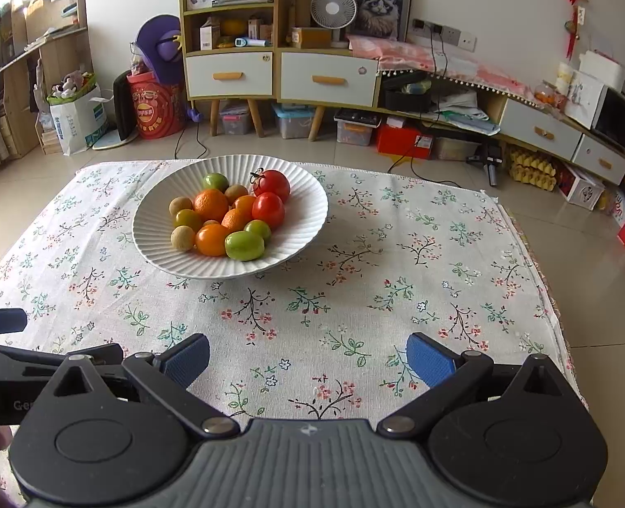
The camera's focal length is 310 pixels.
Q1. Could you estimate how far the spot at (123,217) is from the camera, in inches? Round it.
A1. I'd say 14in.

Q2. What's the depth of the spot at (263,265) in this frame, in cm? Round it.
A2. Roughly 25cm.

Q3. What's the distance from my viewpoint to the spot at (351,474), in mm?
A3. That's 42mm.

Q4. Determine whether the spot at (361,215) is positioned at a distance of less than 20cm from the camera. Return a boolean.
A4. False

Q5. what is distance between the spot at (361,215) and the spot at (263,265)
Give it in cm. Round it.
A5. It's about 17cm.

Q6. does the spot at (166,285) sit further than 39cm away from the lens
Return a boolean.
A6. False

